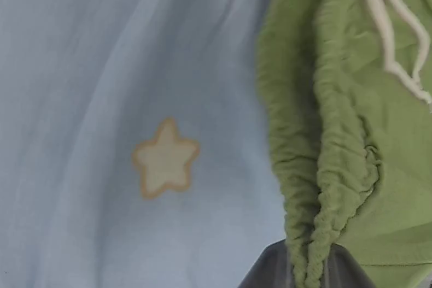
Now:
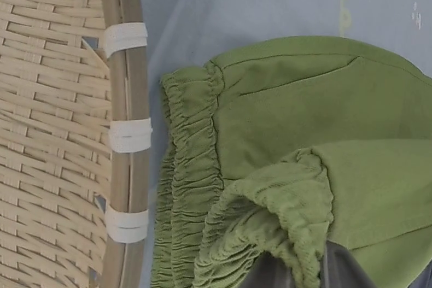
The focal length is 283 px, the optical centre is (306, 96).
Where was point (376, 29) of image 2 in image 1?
out of view
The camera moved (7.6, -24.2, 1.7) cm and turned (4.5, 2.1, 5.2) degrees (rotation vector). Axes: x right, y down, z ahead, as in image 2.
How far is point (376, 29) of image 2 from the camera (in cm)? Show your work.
Match in image 1: out of view, so can't triangulate
Estimated depth ≈ 32.3 cm
